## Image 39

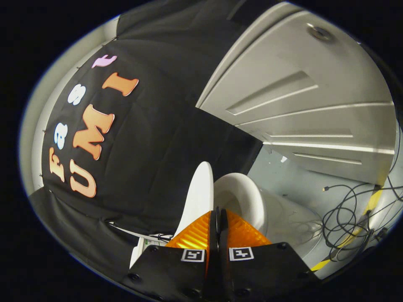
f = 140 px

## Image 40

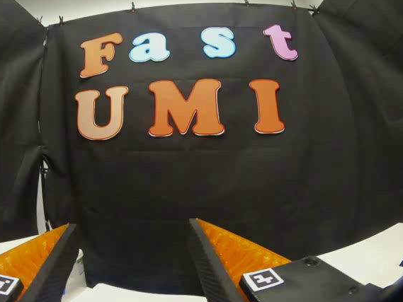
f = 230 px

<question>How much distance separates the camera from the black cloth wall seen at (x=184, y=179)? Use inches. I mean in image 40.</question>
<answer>45.7 in</answer>
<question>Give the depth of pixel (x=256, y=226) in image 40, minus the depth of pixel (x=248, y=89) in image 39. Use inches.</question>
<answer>40.0 in</answer>
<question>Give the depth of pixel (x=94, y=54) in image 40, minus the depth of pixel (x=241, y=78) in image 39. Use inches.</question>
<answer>43.5 in</answer>
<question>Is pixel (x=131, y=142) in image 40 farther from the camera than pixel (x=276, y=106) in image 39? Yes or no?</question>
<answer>yes</answer>
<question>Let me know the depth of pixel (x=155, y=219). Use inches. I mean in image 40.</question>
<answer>45.9 in</answer>
